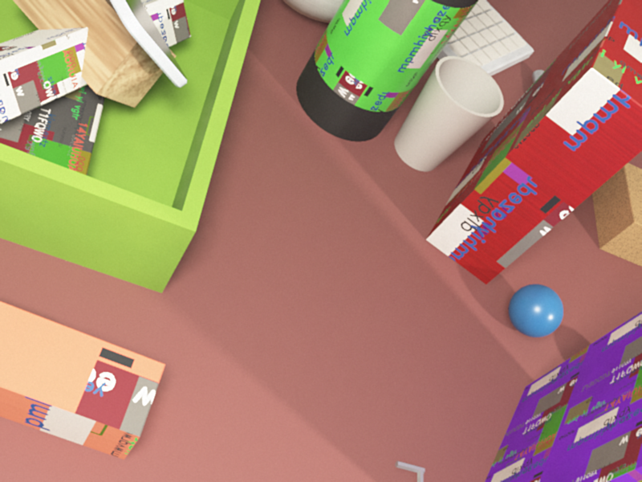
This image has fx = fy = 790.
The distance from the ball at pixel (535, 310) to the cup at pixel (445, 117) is 6.7 in.
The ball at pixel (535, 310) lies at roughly 24.0 in from the camera.
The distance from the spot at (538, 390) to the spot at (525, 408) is 0.7 in.
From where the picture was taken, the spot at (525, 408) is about 22.7 in away.
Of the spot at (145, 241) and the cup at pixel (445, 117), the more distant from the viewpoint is the cup at pixel (445, 117).
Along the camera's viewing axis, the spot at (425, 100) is 25.5 in out.
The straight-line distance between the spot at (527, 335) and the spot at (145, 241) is 12.5 in.
